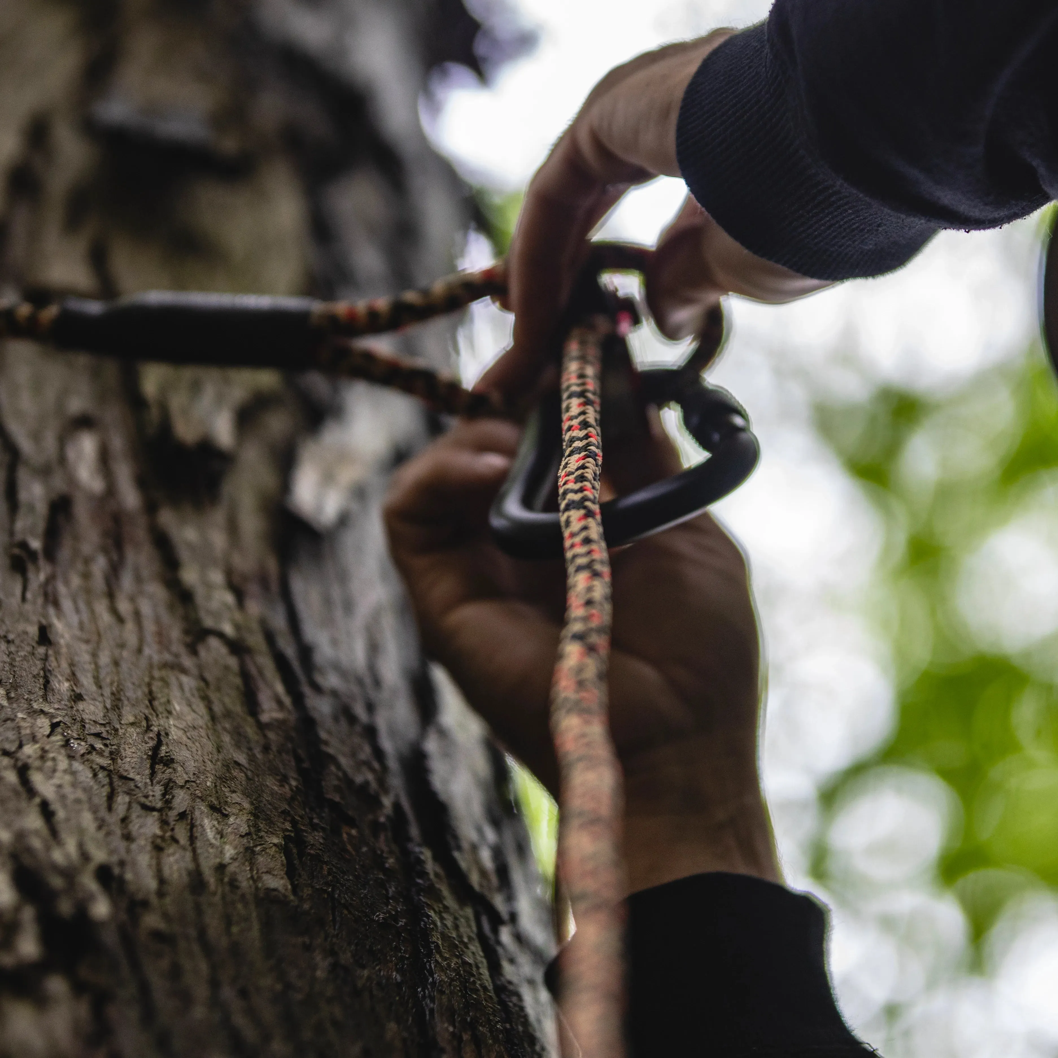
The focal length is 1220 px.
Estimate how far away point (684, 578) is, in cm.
39.7
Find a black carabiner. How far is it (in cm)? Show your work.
Position in the image: (639, 505)
Endpoints: (489, 524), (747, 416)
Size in pixels = √((747 - 489)² + (524 - 416)²) = 280 px
Real size ≈ 7.8 cm
Depth = focal length × real size / size in pixels = 1220 × 7.8 / 280 = 34.0 cm
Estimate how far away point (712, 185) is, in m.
0.337
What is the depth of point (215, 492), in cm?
42.4
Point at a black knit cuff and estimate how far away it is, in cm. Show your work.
Position in the image: (780, 172)
Endpoints: (693, 77), (873, 274)
Size in pixels = √((873 - 693)² + (274 - 77)²) = 267 px
Real size ≈ 7.2 cm
Depth = focal length × real size / size in pixels = 1220 × 7.2 / 267 = 32.9 cm
